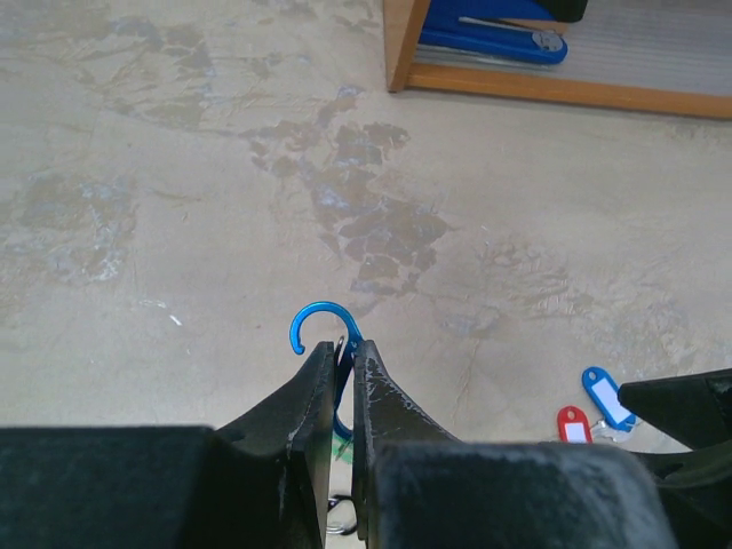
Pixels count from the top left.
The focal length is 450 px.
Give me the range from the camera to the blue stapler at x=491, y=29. I'd estimate 0.380 meters.
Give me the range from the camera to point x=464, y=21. I'd estimate 0.373 meters.
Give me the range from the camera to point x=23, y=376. I'd estimate 0.267 meters.
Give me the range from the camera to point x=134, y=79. I'd estimate 0.341 meters.
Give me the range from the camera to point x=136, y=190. I'd estimate 0.314 meters.
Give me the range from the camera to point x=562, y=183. I'd estimate 0.374 meters.
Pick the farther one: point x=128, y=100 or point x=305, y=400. Point x=128, y=100 is deeper.
